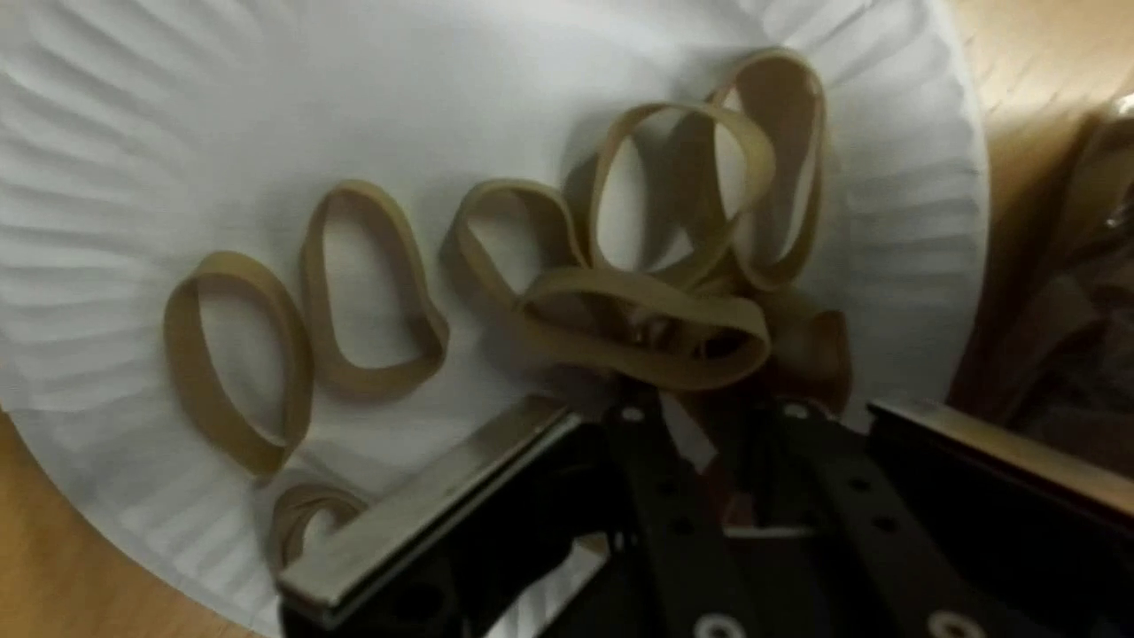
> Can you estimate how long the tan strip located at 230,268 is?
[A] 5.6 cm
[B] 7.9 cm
[A]
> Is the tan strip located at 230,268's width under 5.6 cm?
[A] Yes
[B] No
[A]
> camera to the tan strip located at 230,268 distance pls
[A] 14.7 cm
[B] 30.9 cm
[A]
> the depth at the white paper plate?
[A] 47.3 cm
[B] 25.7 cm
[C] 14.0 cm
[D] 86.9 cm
[C]
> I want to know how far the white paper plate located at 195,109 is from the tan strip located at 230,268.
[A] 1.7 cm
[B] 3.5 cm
[B]
